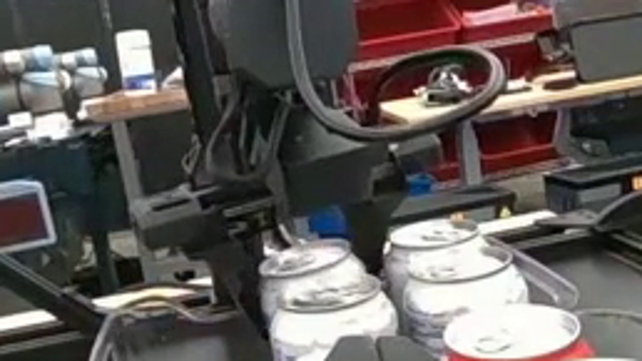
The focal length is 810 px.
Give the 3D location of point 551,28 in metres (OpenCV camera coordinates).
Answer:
(0.985, -0.647, 3.547)

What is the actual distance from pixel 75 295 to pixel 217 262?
1.192 feet

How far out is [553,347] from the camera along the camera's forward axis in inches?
12.11

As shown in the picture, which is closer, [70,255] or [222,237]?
[222,237]

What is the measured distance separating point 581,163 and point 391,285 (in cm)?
307.0

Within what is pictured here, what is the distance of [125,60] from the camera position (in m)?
3.039

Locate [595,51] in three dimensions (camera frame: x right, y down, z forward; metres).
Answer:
(1.006, -0.471, 3.030)

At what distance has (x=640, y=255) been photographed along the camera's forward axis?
0.765 m

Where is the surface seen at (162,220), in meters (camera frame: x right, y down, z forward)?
(-0.084, 0.021, 0.424)

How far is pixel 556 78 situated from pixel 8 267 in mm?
2767

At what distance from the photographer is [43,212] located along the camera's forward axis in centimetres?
254.2

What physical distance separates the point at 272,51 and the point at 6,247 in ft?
7.924

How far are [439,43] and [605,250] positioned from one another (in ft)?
9.495

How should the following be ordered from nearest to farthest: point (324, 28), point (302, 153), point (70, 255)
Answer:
point (324, 28)
point (302, 153)
point (70, 255)

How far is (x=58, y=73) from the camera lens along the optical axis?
8.752ft

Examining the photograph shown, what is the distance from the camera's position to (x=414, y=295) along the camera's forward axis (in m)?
0.406

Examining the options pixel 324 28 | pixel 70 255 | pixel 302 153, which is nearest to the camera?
pixel 324 28

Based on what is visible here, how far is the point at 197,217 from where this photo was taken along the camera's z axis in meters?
0.427

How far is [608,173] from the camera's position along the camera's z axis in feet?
9.068

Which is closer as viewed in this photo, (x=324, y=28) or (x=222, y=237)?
(x=324, y=28)

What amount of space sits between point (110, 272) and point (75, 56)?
2.696ft

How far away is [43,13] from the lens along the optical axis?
417.9 centimetres
